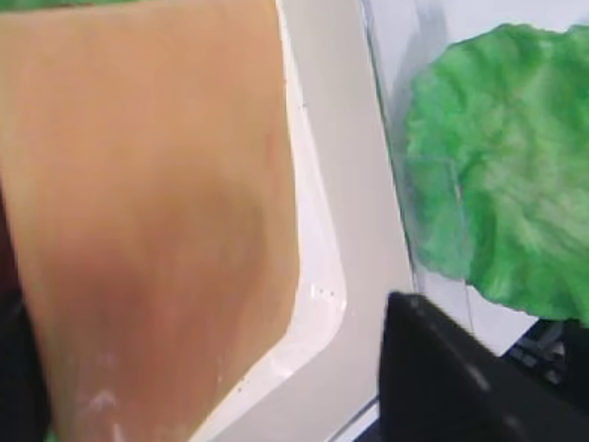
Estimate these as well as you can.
Prompt: Say the depth of the loose lettuce leaf at (546, 176). Roughly is fine.
Response: About 26 centimeters.

Prompt: Is it a move to the right to line the TCP up with the loose lettuce leaf at (546, 176)? Yes or no?
Response: Yes.

